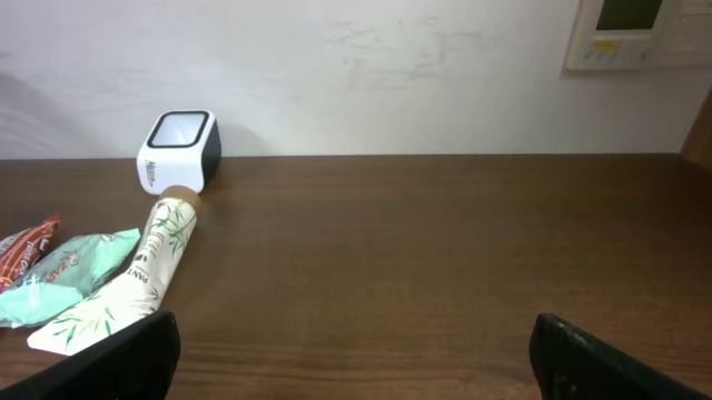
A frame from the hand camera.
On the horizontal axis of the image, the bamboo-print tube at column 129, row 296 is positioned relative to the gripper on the left.
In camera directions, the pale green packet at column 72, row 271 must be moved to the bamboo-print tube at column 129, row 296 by 6.3 centimeters to the right, 1.6 centimeters down and 2.1 centimeters back.
